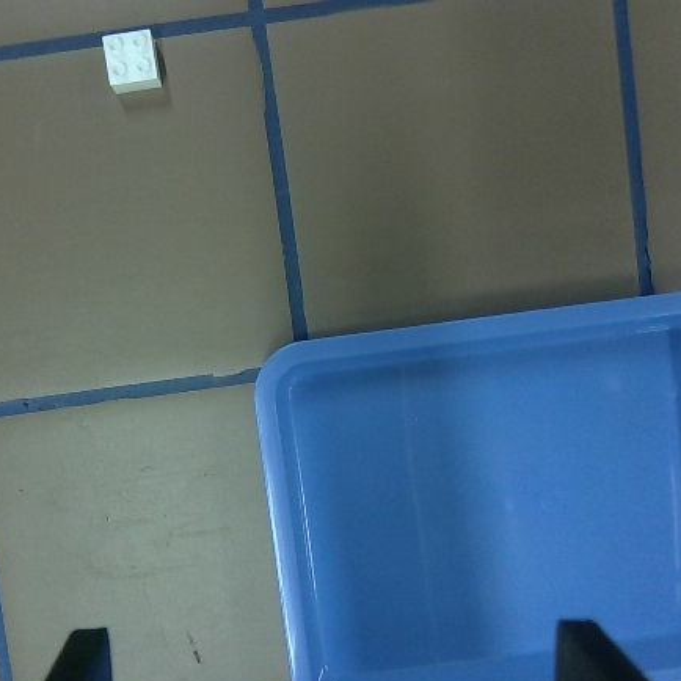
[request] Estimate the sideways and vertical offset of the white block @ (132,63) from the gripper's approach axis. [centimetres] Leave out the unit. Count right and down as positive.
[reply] -10.5, -22.6
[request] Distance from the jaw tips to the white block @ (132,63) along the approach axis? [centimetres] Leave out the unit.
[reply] 34.0
